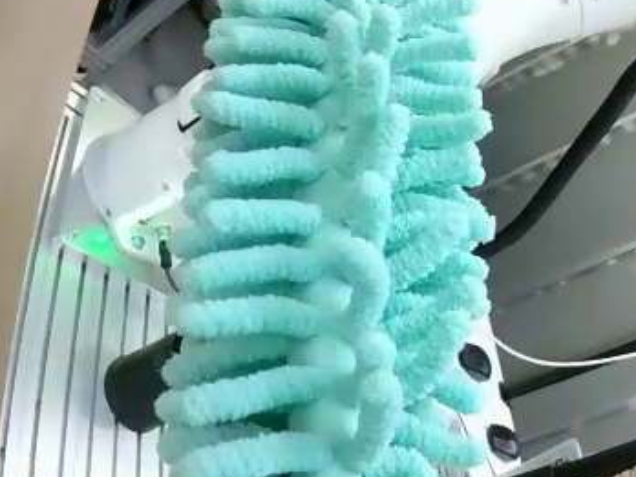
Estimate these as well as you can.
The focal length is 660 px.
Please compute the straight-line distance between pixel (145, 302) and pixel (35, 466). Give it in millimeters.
Between pixel (145, 302) and pixel (35, 466), the distance is 210 millimetres.
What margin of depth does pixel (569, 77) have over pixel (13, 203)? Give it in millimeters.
Taking pixel (13, 203) as the reference, pixel (569, 77) is farther away by 2428 millimetres.
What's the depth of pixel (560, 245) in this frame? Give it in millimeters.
The photo places pixel (560, 245) at a depth of 2529 millimetres.
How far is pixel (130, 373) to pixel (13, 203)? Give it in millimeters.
Pixel (130, 373) and pixel (13, 203) sit about 165 millimetres from each other.
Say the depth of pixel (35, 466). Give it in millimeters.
The camera is separated from pixel (35, 466) by 436 millimetres.
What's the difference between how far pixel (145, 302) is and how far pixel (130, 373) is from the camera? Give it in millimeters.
The depth gap between pixel (130, 373) and the farther pixel (145, 302) is 101 millimetres.
